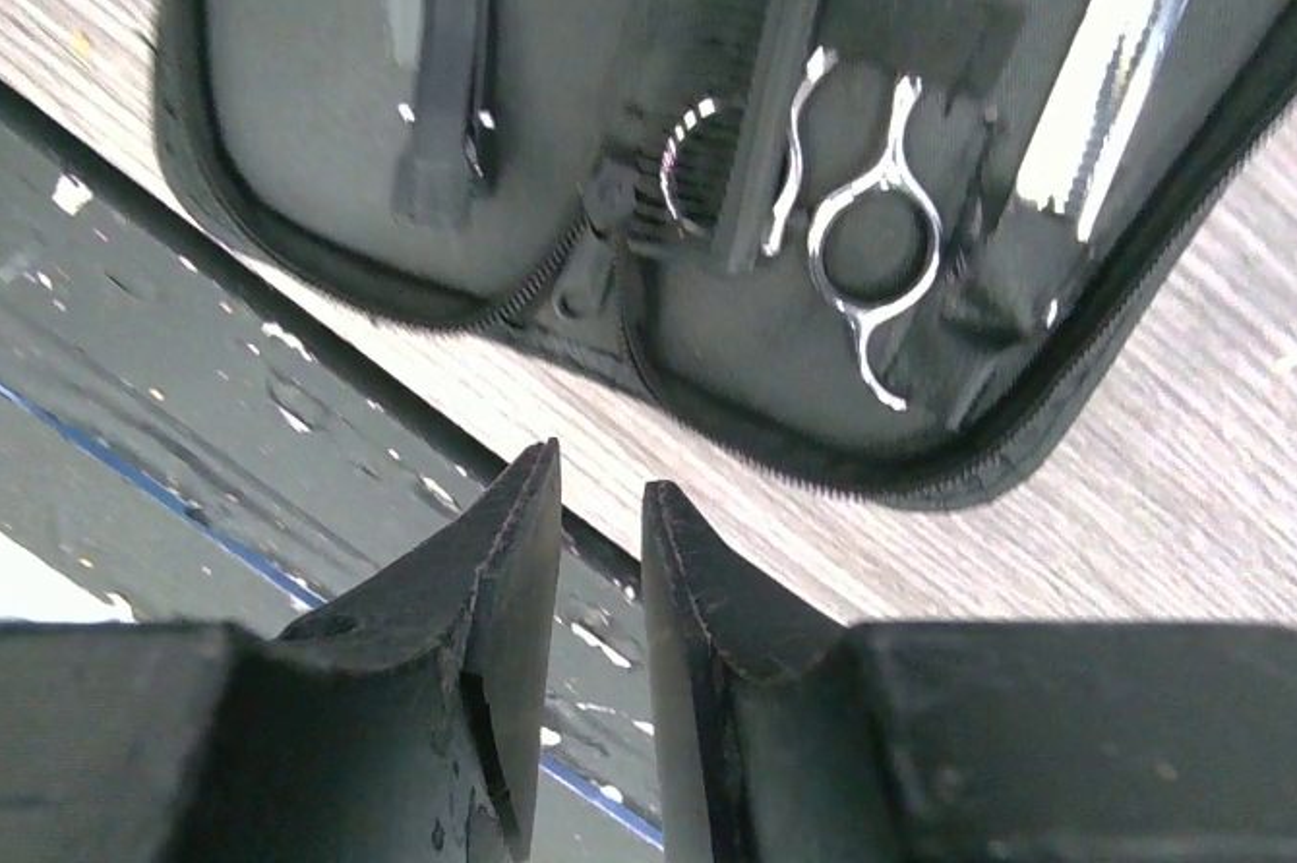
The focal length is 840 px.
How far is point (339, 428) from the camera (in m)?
0.203
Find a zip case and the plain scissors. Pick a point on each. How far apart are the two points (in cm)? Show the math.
Zip case: pixel (802, 175), depth ≈ 15.6 cm
Plain scissors: pixel (893, 180), depth ≈ 15.4 cm
Gap in the image plane ≈ 1.6 cm
Depth gap = 15.6 − 15.4 = 0.2 cm
Straight-line distance = √(gap in the image plane² + depth gap²) = √(1.6² + 0.2²) = 1.6 cm
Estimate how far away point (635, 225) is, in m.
0.165
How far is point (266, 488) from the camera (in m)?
0.212
